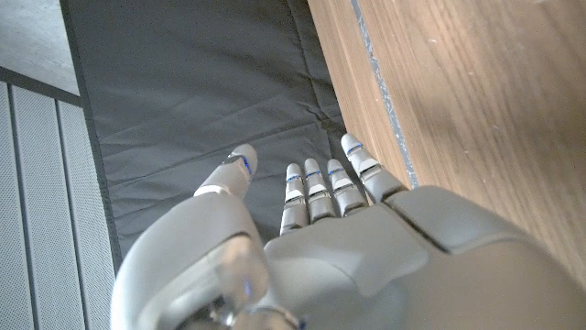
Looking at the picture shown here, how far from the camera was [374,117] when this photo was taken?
0.312 m

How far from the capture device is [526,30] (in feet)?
0.319

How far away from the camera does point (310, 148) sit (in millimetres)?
559

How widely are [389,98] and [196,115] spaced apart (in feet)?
1.840

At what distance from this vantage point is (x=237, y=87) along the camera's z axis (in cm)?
60.3

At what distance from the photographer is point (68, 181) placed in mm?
1244

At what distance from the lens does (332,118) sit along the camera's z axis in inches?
21.66

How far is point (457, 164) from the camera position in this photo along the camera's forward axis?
0.166m

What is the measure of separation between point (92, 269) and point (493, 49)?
182.1cm

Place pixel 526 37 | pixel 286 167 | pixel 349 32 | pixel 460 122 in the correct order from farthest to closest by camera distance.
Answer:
pixel 286 167, pixel 349 32, pixel 460 122, pixel 526 37

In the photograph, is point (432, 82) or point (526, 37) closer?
point (526, 37)

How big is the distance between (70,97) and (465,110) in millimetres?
1926

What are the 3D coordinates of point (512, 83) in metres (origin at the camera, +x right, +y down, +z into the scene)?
(0.121, -0.043, 0.110)

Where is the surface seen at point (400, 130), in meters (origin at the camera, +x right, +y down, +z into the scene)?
(0.134, -0.044, 0.243)

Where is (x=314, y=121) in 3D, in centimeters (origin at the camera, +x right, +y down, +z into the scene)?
(7.1, -12.4, 55.9)

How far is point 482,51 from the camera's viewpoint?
121 millimetres

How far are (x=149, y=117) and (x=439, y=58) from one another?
761 mm

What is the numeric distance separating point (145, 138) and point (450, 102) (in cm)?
77.8

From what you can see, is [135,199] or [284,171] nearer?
[284,171]

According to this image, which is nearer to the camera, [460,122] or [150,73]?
[460,122]

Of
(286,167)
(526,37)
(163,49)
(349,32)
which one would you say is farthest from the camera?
(163,49)

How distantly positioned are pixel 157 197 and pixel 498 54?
0.771m

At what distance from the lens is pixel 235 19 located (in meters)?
0.609
